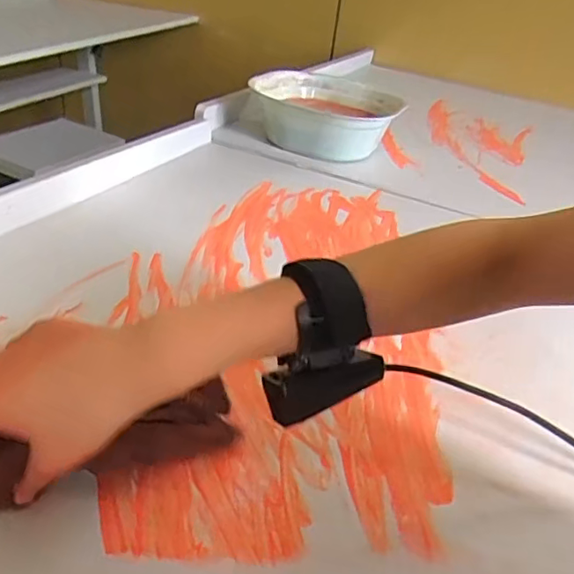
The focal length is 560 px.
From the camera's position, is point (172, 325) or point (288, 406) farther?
point (288, 406)

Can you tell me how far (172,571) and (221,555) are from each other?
0.088ft

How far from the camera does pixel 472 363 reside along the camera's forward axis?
472mm

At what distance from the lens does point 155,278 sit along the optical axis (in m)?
0.531

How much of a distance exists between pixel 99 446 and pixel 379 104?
2.654 feet

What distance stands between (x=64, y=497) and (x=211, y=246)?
0.316 meters

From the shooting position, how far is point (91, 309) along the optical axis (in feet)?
1.634

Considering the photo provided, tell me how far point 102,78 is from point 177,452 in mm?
1579

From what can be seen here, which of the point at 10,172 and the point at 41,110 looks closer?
the point at 10,172

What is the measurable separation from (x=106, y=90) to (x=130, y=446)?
5.318 ft

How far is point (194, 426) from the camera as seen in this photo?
0.353m

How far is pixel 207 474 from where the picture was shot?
1.179 ft

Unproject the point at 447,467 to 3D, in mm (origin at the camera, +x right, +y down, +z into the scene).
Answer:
(109, 121, 383)

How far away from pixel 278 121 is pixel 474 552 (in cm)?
63.3

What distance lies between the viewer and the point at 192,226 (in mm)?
755

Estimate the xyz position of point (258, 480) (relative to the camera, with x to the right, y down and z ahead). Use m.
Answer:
(-0.018, 0.121, 0.360)

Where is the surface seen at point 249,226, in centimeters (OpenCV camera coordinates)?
(-4.2, -6.9, 63.5)

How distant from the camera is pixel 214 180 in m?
0.812

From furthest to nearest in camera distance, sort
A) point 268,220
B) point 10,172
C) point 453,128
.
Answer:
point 10,172
point 453,128
point 268,220

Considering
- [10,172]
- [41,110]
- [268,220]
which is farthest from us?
[41,110]

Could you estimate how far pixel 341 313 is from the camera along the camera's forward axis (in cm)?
29.5

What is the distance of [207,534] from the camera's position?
1.067 ft

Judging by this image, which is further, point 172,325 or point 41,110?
point 41,110
